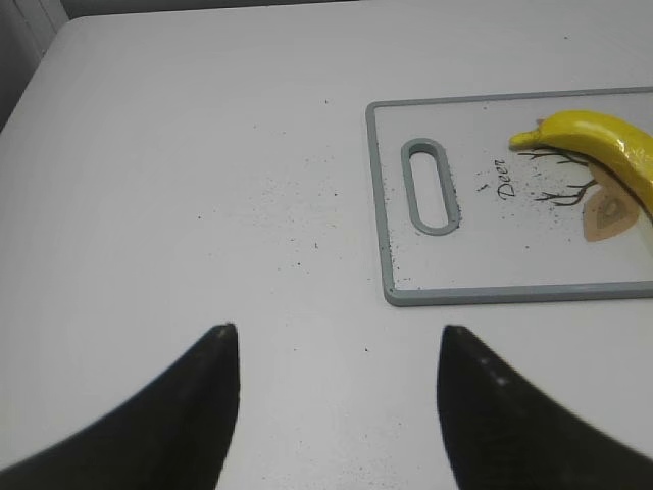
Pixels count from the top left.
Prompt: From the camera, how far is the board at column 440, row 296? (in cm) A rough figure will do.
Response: 37

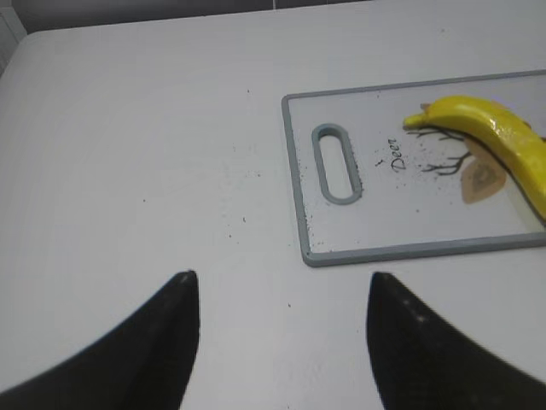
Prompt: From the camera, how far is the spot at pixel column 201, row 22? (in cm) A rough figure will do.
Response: 63

